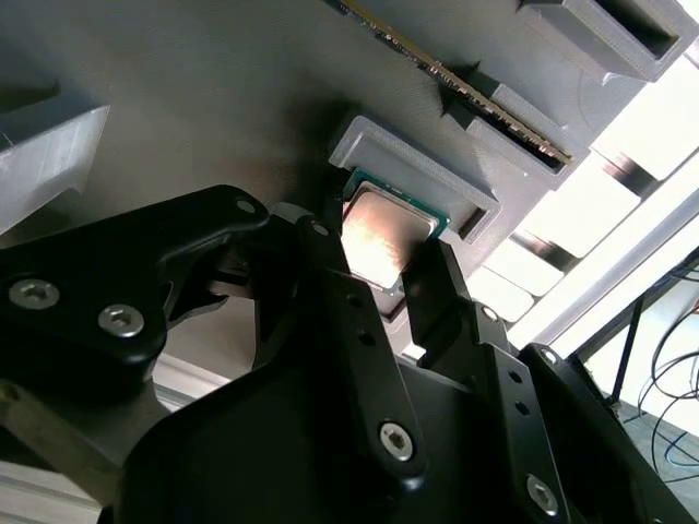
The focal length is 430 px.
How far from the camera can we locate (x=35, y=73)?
0.132 m

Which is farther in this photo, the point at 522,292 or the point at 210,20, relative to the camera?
the point at 522,292

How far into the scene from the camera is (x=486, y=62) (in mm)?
132

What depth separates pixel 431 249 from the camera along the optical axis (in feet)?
0.497

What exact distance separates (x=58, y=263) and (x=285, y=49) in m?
0.090

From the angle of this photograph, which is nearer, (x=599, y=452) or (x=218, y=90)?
(x=599, y=452)

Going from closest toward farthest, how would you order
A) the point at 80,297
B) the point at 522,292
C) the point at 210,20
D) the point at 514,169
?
the point at 80,297 < the point at 210,20 < the point at 514,169 < the point at 522,292

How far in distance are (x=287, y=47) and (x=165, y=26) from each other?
3.6 cm

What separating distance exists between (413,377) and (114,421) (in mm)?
54

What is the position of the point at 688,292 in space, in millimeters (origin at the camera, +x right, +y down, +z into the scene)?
(855, 85, 1075)

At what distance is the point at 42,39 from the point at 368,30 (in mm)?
97

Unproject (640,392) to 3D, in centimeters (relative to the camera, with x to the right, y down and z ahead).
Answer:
(88.0, 40.4, 128.8)

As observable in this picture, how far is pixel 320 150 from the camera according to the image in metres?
0.146

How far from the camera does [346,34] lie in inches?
5.01

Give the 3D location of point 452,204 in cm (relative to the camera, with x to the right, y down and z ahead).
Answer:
(3.5, -1.8, 14.6)

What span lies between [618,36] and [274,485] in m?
0.125

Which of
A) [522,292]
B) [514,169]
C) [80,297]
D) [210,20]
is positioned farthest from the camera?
[522,292]

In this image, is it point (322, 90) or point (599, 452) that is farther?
point (322, 90)

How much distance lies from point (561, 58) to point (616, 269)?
9.5 centimetres

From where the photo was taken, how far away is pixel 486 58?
0.131 metres

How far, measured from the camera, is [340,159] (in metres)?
0.136

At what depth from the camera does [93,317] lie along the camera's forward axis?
0.219ft

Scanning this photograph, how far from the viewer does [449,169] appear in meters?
0.139
